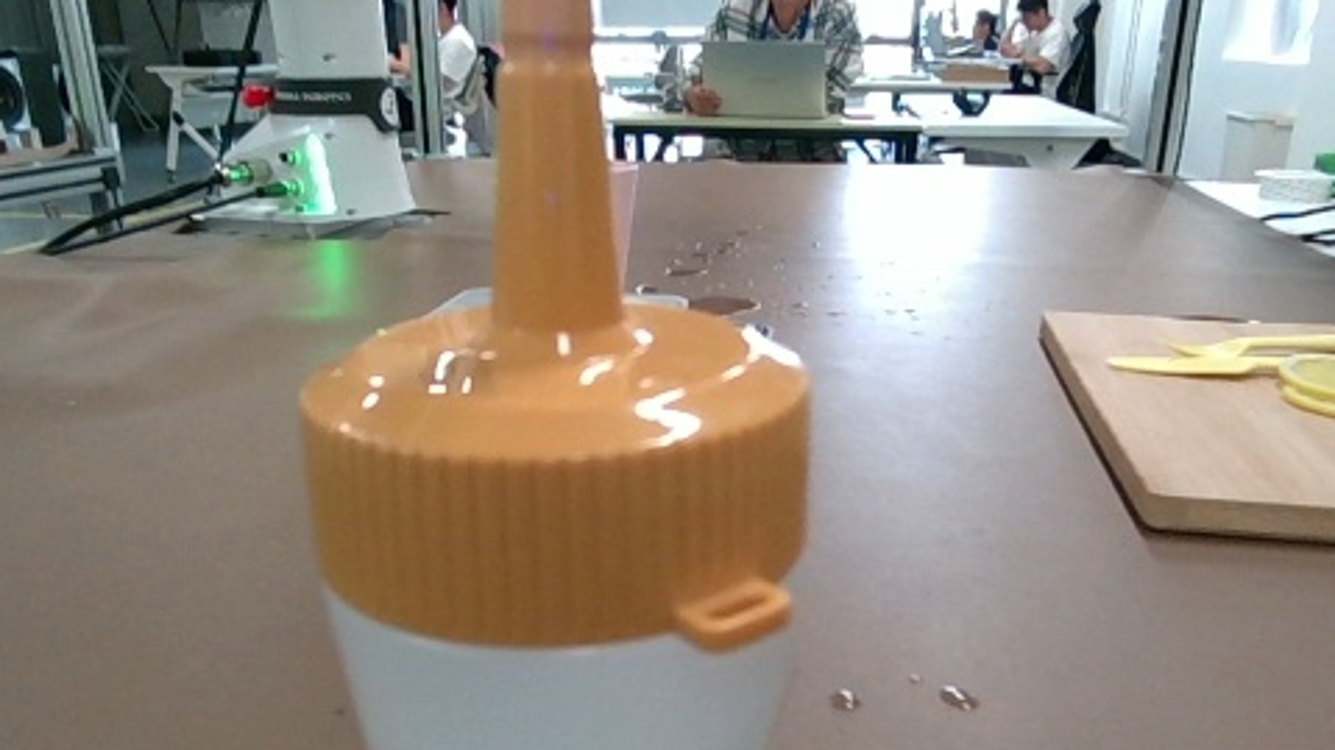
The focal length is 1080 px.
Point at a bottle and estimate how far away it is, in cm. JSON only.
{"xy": [561, 469], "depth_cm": 9.6}
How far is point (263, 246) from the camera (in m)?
1.015
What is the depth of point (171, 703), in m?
0.325
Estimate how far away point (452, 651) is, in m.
0.103
